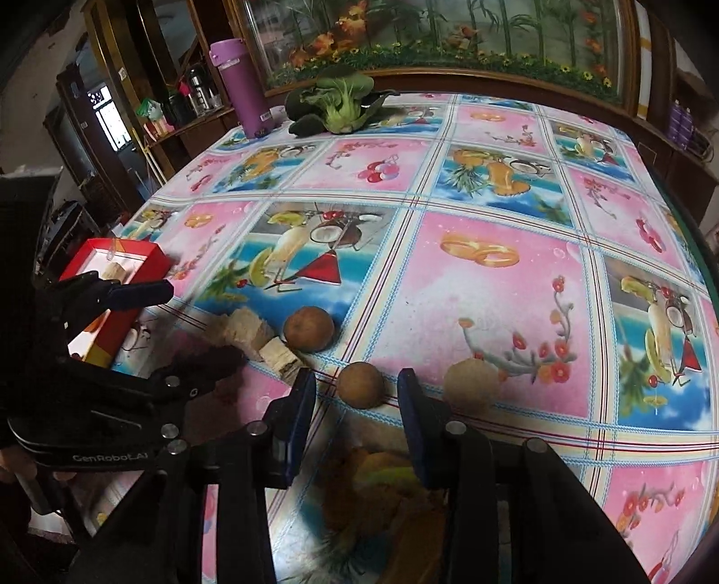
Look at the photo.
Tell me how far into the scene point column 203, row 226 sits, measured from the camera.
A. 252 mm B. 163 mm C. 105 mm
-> A.
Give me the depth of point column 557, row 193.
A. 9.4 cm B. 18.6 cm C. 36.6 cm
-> B.
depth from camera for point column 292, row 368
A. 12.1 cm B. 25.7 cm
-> A.
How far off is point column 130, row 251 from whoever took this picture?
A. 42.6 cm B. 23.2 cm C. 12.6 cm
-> B.
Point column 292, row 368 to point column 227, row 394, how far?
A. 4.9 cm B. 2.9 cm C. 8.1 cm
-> A.
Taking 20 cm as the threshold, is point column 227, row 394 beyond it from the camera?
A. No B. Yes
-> A.
